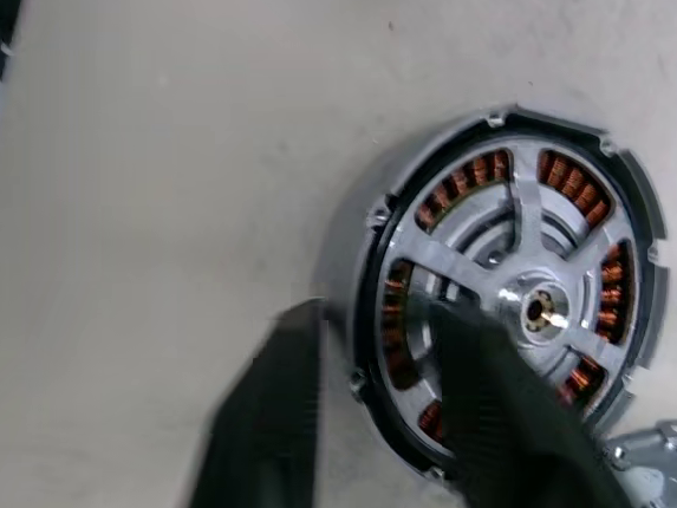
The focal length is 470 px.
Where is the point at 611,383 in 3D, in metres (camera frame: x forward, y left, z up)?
(0.129, -0.075, -0.036)

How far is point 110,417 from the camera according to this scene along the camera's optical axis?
0.11 meters

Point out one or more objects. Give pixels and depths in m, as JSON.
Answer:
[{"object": "spoked rotor", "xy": [529, 305], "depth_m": 0.112}]

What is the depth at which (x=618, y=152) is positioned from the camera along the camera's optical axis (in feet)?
0.39

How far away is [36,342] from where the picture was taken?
0.326 feet

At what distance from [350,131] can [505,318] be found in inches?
2.35

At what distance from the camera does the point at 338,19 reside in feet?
0.38

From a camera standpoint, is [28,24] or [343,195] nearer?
[28,24]

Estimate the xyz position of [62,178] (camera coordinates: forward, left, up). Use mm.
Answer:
(98, 59, 16)

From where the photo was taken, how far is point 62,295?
10.0cm

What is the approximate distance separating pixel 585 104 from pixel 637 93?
0.02 meters

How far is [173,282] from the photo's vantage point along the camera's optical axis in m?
0.11

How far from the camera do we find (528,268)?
11.1 centimetres

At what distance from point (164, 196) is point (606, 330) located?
0.12 meters

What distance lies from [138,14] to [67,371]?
0.263 feet

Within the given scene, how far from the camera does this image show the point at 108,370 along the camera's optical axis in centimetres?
10.6

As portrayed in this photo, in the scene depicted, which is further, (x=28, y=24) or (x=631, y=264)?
(x=631, y=264)
